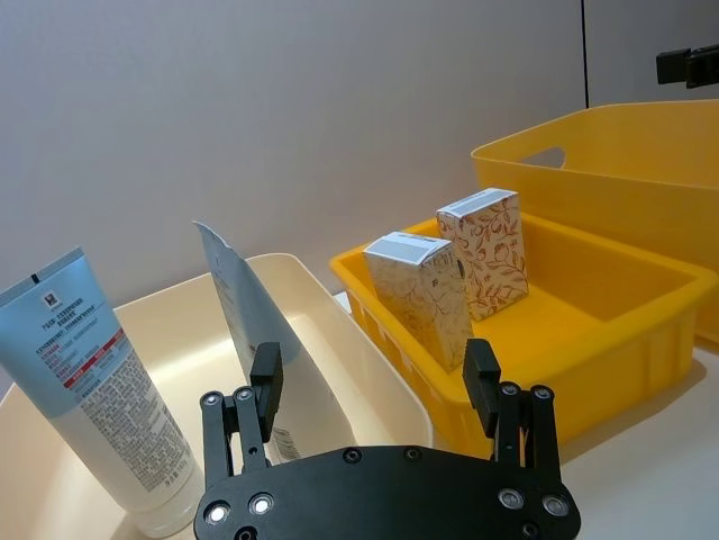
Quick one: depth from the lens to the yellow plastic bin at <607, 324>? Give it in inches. 9.3 inches
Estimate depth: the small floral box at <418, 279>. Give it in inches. 11.8 inches
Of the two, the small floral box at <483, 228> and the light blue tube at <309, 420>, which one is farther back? The small floral box
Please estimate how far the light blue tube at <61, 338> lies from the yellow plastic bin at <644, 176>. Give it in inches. 22.1 inches
